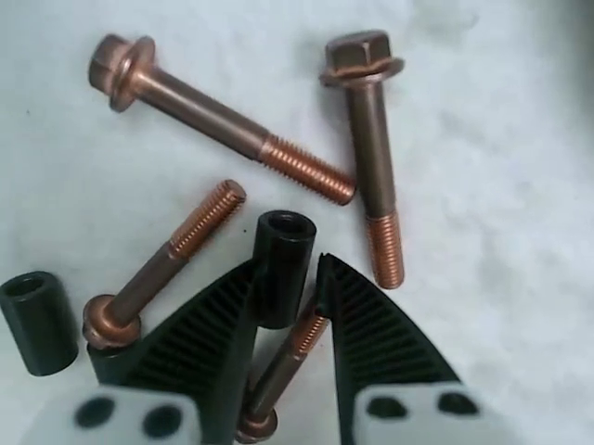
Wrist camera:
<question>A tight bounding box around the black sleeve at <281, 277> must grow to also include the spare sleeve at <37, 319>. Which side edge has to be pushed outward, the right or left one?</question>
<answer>left</answer>
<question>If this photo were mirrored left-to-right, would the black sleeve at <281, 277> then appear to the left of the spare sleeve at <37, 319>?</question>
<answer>yes</answer>
